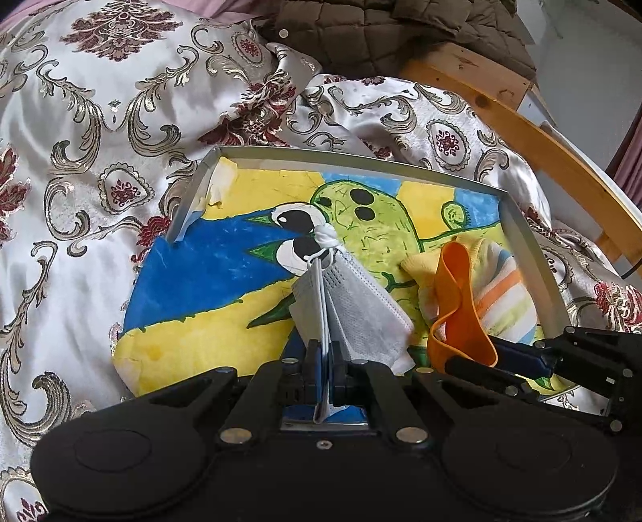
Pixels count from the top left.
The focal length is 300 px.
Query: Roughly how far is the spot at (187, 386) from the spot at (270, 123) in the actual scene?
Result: It's about 35.4 cm.
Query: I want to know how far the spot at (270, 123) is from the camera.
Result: The camera is 34.3 cm from the spot at (270, 123).
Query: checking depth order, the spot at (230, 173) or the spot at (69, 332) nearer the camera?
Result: It looks like the spot at (69, 332) is nearer.
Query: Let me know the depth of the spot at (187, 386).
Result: Around 7.5 cm.
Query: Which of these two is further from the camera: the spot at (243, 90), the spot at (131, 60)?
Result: The spot at (243, 90) is further away.
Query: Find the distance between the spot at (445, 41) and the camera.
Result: Roughly 37.9 cm.
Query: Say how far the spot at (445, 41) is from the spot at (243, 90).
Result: I'd say 38.0 cm.
